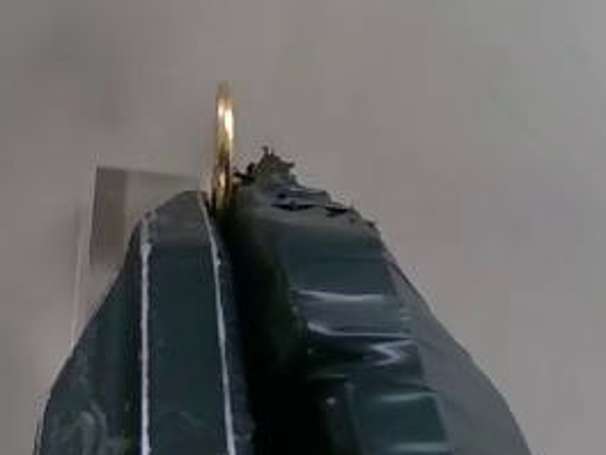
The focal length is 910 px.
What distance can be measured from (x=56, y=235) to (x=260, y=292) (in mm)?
76

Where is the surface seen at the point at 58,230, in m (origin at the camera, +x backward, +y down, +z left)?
(-0.141, 0.001, 0.039)

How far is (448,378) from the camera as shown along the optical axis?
0.220 feet

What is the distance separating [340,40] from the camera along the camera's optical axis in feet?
0.567

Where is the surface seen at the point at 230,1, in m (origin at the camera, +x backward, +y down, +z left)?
(-0.167, -0.043, 0.013)

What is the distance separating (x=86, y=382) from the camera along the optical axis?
0.066 meters

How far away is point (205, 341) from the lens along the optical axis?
0.067 metres

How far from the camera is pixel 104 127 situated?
0.149 meters

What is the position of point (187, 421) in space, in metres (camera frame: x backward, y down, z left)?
(-0.061, 0.013, 0.008)

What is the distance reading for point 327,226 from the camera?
0.079m

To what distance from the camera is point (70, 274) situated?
0.139 metres

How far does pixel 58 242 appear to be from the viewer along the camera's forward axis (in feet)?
0.461

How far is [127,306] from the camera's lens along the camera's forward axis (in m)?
0.072
